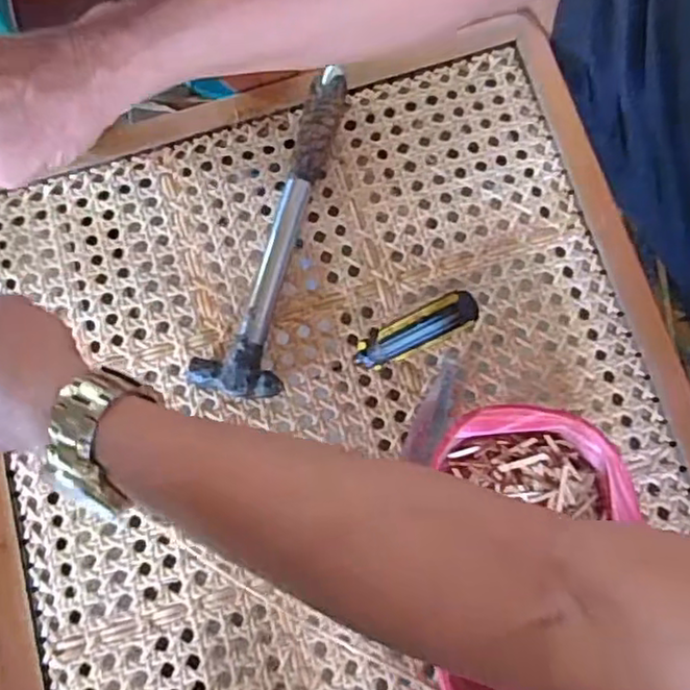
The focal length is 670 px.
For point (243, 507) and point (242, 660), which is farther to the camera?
point (242, 660)

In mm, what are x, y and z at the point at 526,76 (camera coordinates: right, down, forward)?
(133, -196, 489)

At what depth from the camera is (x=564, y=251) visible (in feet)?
1.515

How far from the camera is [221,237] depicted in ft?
1.536

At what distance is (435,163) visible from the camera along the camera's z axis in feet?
1.565

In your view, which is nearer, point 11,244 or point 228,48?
point 228,48

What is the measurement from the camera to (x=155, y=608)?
1.355ft

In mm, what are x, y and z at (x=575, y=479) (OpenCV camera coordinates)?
(139, 81, 404)

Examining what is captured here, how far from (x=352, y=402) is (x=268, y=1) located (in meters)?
0.240

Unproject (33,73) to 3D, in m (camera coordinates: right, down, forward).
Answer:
(-0.154, -0.134, 0.330)

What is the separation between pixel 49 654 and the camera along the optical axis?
40.7 centimetres

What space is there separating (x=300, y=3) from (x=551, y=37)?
0.812 feet

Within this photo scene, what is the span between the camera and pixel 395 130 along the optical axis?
48.3 cm

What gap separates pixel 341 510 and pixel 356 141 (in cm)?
30.3

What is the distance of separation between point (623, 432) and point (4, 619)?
0.407 m

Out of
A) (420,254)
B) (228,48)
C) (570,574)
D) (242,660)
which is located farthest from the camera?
(420,254)

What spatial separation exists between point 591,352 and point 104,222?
1.140 feet

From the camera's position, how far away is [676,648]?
205 millimetres

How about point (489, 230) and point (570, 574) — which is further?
point (489, 230)

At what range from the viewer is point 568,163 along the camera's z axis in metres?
0.476

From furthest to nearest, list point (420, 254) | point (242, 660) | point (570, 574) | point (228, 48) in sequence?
1. point (420, 254)
2. point (242, 660)
3. point (228, 48)
4. point (570, 574)

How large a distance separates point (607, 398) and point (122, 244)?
1.135 ft

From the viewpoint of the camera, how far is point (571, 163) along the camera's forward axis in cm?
47.6
